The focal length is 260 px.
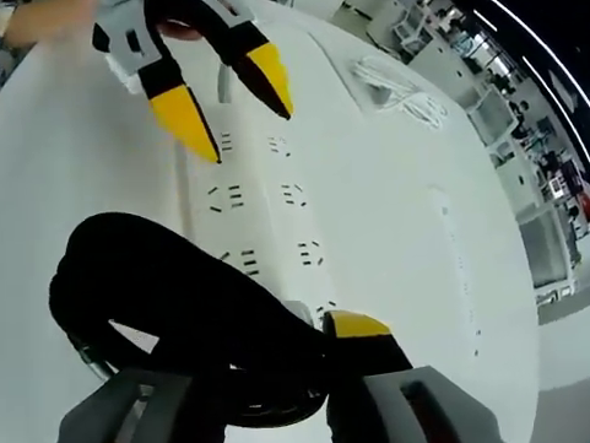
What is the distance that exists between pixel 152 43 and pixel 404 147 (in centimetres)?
36.2

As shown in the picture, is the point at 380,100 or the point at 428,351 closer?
the point at 428,351

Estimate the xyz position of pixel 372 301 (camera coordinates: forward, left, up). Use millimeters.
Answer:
(228, -72, -75)

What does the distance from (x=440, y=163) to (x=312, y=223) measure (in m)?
0.339

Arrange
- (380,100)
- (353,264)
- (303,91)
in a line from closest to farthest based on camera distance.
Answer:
(353,264), (303,91), (380,100)

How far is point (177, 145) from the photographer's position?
195 mm

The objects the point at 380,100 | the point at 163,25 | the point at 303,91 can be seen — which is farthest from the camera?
the point at 380,100

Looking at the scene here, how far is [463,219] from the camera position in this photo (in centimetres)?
38.3

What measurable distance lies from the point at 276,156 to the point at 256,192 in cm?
4.6

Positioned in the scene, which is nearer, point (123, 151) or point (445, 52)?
point (123, 151)

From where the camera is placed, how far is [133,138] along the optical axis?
0.176 meters

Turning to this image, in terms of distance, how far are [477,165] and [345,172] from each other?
1.755ft

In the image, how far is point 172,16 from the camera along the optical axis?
4.99 inches

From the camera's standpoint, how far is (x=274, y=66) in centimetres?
14.0

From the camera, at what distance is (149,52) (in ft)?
0.346

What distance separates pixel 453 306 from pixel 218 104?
36.7 centimetres

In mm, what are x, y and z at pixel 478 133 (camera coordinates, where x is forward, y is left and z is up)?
(1685, -1559, 694)

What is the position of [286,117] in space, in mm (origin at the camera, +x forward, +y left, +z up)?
(156, 5, 66)

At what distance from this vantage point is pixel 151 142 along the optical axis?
18.3cm

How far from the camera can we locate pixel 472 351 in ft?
0.902

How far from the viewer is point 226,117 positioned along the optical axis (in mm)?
220

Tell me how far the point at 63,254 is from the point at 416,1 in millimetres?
4094

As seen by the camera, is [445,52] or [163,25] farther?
[445,52]
